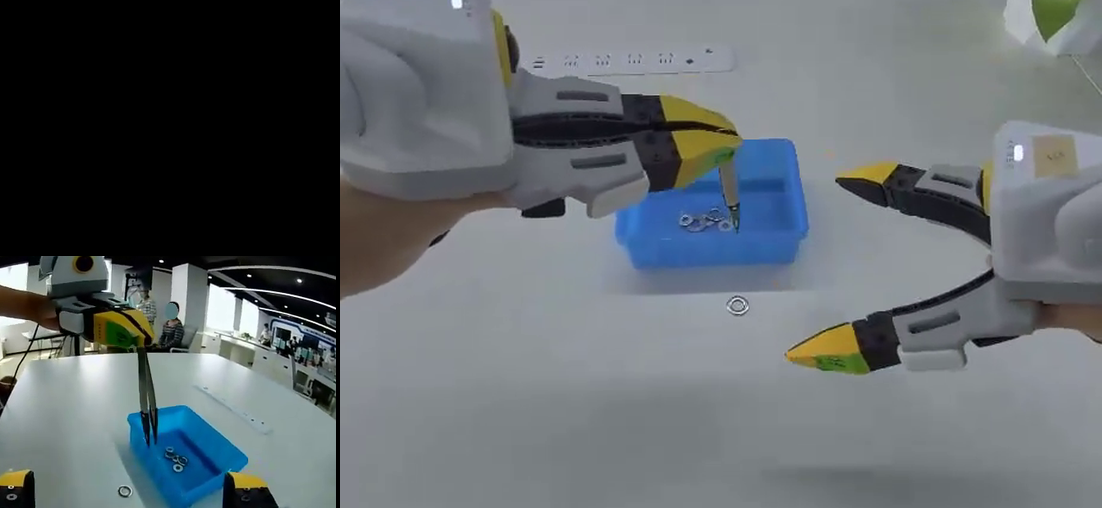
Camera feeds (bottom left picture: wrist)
1. please estimate depth for the loose washer at (125, 490)
Report lengths in m.
0.19
2. Which one is farther, camera-wise: the surface at (198, 271) or the surface at (117, 405)?
surface at (198, 271)
3. Who's closer to the camera, the surface at (127, 397) or the surface at (178, 283)?
surface at (127, 397)
4. What's the range from the camera to the surface at (129, 399), in m?
0.43
5. Would you say the surface at (245, 279) lies more than 9m from where the camera is?
No
6. Give me the depth of the surface at (199, 279). Report lengths in m.
3.99
7. What is the Euclidean distance between the loose washer at (125, 490) and the surface at (127, 397), in m?
0.27
